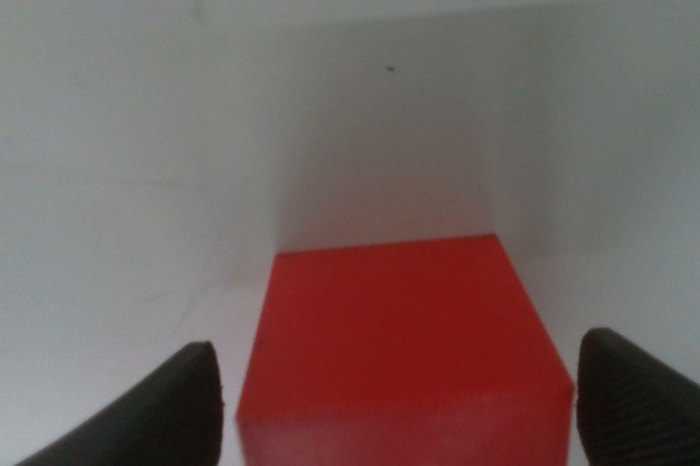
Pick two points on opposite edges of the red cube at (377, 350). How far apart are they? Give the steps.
Actual size ≈ 5.0 cm
Edge pixels: (253, 350), (554, 350)
Apparent size = 554 − 253 = 301 px
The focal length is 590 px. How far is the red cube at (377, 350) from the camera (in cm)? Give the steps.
Depth = focal length × actual size ÷ apparent size = 590 × 5.0 ÷ 301 = 9.8 cm
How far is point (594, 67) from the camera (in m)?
0.122
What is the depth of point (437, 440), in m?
0.090
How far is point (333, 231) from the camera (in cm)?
13.2
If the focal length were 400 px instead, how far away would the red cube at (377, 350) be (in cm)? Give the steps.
Depth = focal length × actual size ÷ apparent size = 400 × 5.0 ÷ 301 = 6.6 cm
